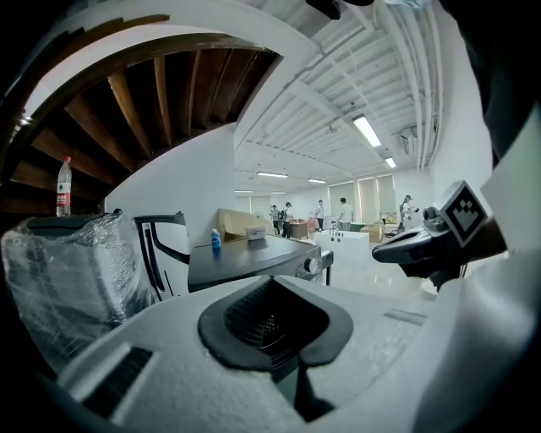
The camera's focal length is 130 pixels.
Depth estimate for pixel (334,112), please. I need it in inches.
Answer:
58.3
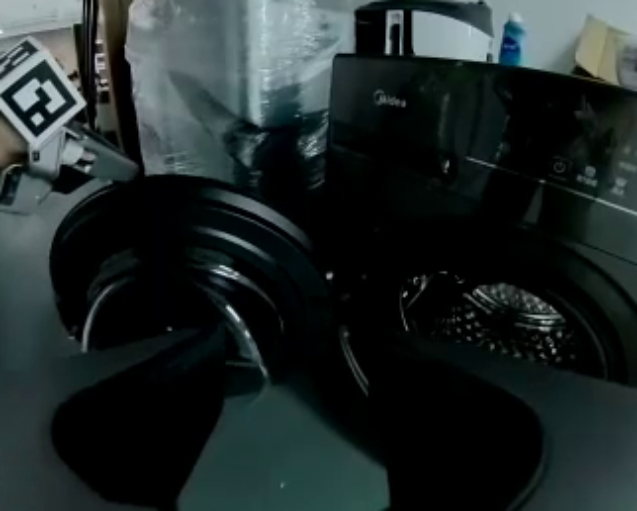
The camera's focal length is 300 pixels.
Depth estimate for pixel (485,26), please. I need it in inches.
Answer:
35.7
